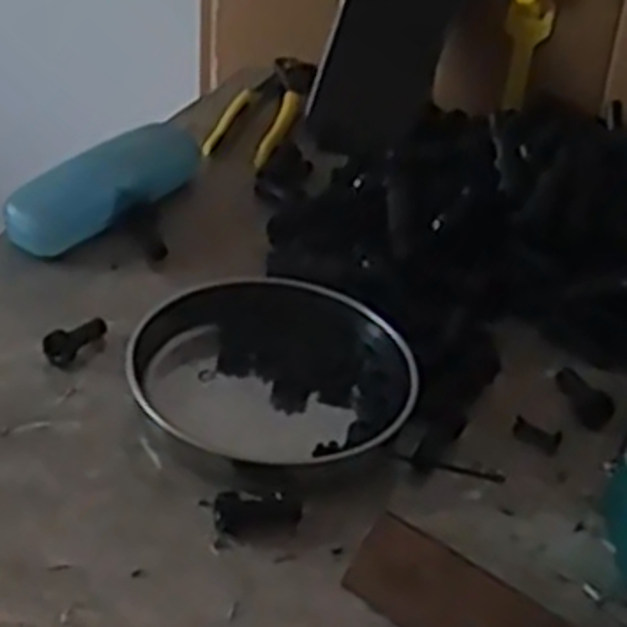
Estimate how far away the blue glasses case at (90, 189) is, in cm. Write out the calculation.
Edges: (9, 238), (192, 135)
True size parallel to the image plane: about 12.8 cm
Size in the image = sqrt((192 - 9)^2 + (238 - 135)^2) = 210 px
Focal length: about 1140 px
Depth = focal length * true size / size in the image = 1140 * 12.8 / 210 = 69.5 cm
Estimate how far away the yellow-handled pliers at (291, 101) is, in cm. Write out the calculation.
Edges: (203, 156), (315, 64)
True size parallel to the image plane: about 10.4 cm
Size in the image = sqrt((315 - 203)^2 + (156 - 64)^2) = 145 px
Depth = focal length * true size / size in the image = 1140 * 10.4 / 145 = 81.8 cm
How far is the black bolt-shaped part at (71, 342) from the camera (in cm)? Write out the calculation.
Edges: (49, 361), (101, 317)
True size parallel to the image plane: about 3.5 cm
Size in the image = sqrt((101 - 49)^2 + (361 - 317)^2) = 68 px
Depth = focal length * true size / size in the image = 1140 * 3.5 / 68 = 58.7 cm
